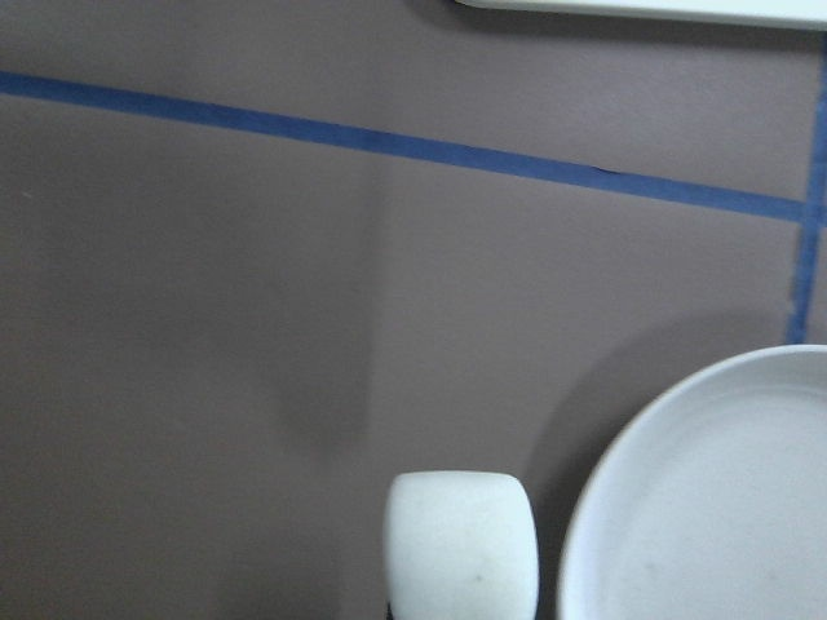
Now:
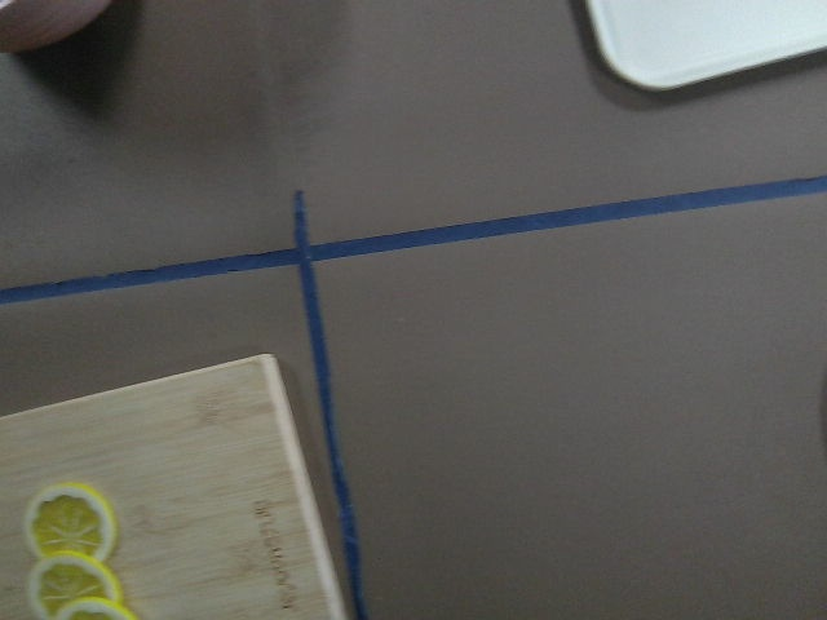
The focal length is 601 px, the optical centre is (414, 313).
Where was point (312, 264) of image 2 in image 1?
out of view
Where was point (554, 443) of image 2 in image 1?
[173, 419]
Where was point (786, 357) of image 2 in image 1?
[506, 384]
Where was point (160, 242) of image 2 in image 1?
out of view
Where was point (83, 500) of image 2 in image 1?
out of view
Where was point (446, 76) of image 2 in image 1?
out of view
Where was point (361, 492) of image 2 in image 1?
out of view
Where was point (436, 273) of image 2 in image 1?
[86, 142]
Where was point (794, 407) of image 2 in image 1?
[498, 453]
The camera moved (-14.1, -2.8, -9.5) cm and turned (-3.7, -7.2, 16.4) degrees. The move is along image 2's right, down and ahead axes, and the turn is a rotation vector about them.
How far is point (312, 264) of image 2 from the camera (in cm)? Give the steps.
Match in image 1: out of view, so can't triangulate
Depth by eye ≈ 37.6 cm
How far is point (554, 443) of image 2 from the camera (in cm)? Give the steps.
Match in image 1: (173, 419)
Lens distortion: small
Without the rotation = (173, 419) rotated by (3.7, 7.2, -16.4) degrees = (290, 427)
Disparity in x = 290 - 554 = -264 px
Pixels from centre = 290 - 414 = -124 px
Depth = (focal length × move right - pixels from centre × move ahead) / disparity = (601 × (-14.1) - (-124) × (-9.5)) / (-264) = (-8474.1 - 1178) / (-264) = -9652.1 / (-264) = 36.6 cm
